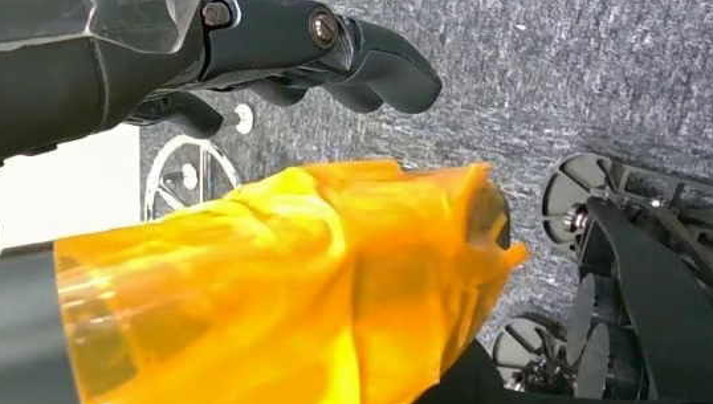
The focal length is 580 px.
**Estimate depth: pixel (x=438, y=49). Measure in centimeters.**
69.6 centimeters.

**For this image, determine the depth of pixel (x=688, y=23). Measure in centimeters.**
53.6 centimeters.

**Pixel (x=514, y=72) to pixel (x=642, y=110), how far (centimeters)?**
13.1 centimeters.

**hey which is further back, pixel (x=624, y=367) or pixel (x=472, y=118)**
Pixel (x=472, y=118).

